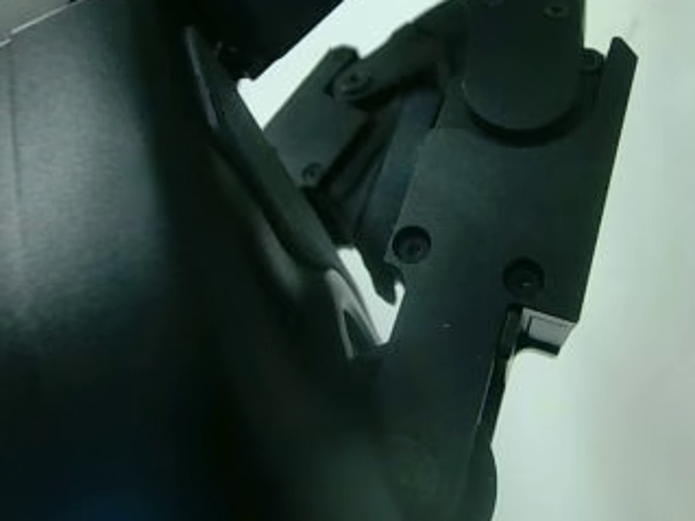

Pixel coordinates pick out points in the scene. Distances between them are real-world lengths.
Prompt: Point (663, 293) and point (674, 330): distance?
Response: 0.3 inches

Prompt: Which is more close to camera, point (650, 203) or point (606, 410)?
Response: point (650, 203)

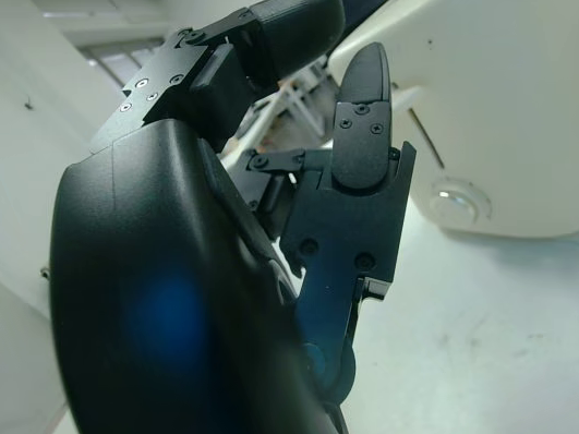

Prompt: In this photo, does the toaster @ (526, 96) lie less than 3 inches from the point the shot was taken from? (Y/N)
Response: N

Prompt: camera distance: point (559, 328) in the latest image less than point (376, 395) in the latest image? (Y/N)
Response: Y

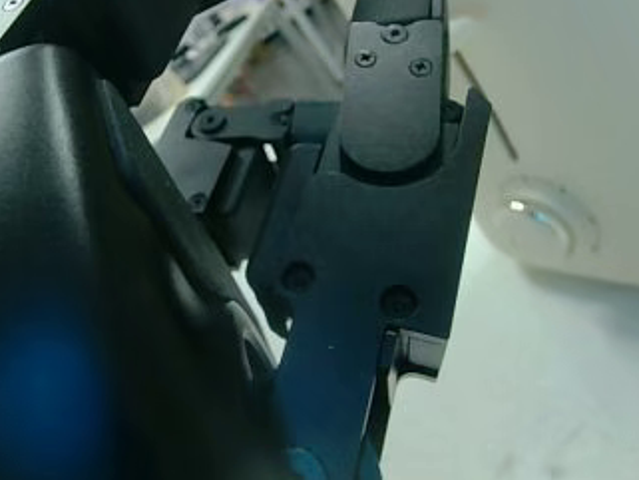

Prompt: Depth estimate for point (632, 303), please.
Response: 9.2 inches

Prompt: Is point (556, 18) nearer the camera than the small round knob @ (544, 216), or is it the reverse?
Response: point (556, 18)

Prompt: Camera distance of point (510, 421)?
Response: 9.0 inches

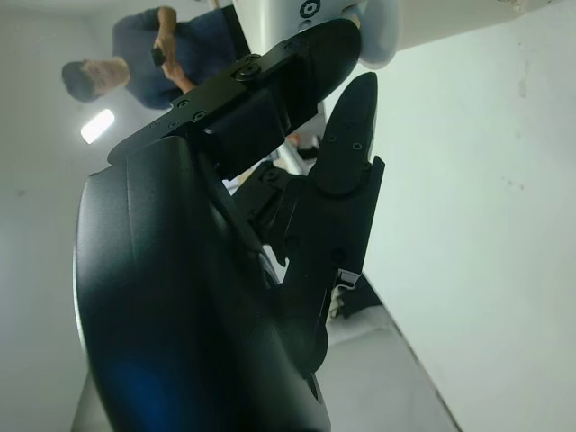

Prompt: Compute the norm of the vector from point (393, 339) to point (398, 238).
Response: 55.1 inches

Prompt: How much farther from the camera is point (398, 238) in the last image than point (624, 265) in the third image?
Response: 8.7 inches

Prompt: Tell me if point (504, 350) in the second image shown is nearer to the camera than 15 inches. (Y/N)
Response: Y

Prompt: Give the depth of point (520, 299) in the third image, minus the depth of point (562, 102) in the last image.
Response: 4.4 inches

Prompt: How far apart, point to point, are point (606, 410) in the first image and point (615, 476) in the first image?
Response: 0.6 inches

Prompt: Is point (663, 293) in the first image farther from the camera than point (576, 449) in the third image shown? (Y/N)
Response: N

